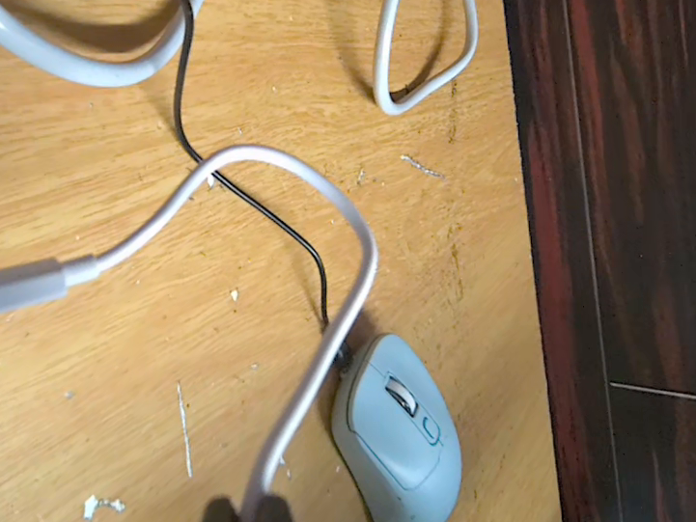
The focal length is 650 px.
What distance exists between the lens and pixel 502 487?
1.673 feet

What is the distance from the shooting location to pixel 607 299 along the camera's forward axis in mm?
592

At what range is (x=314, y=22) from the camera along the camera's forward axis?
11.68 inches

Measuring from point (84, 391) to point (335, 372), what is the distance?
5.68 inches

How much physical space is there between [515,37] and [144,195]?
0.434 m

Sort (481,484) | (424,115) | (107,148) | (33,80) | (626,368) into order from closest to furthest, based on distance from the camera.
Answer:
(33,80), (107,148), (424,115), (481,484), (626,368)

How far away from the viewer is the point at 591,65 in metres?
0.541

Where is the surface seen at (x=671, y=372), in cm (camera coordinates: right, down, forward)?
(24.6, 7.5, 58.7)

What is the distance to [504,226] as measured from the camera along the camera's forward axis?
521mm

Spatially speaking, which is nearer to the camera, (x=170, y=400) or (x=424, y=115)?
(x=170, y=400)

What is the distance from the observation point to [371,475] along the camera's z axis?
0.320 m

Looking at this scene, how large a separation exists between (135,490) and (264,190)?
11.7 centimetres

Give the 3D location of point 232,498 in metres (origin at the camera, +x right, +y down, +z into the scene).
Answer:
(-0.047, 0.083, 0.261)

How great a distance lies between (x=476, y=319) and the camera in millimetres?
473

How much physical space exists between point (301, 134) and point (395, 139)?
0.092 meters

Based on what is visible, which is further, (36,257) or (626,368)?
(626,368)

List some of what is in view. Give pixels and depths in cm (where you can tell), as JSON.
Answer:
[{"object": "pale cable", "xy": [345, 203]}, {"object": "black cable", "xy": [184, 54]}, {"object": "pale blue mouse", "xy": [400, 439], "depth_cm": 31.4}]

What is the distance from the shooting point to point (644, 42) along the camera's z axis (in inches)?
20.47
